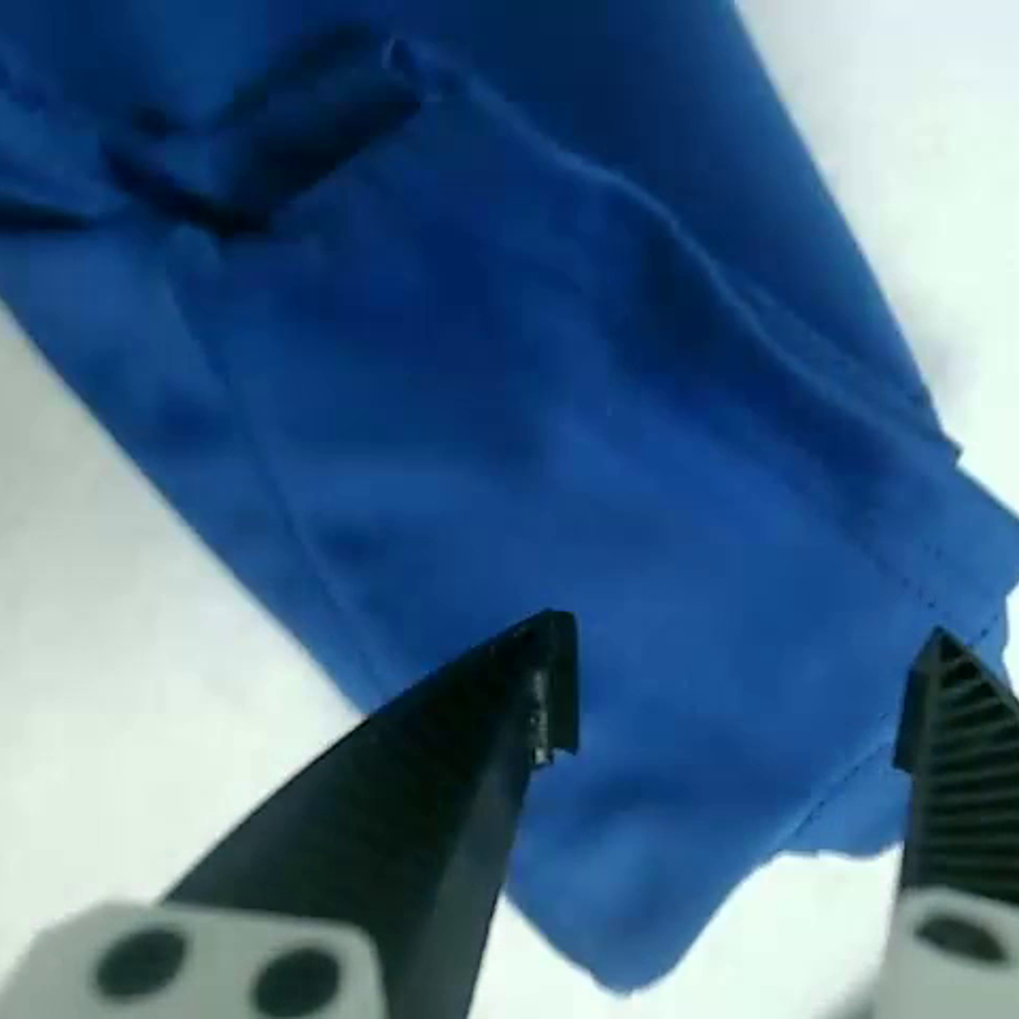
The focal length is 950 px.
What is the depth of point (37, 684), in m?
0.16
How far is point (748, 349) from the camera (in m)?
0.15
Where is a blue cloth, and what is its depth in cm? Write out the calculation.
Pixel: (448, 383)
Edges: (238, 577), (684, 191)
Size in pixels = √((684 - 238)² + (577 - 191)²) = 590 px
Real size ≈ 9.3 cm
Distance = focal length · real size / size in pixels = 950 · 9.3 / 590 = 15.0 cm
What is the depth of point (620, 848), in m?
0.17
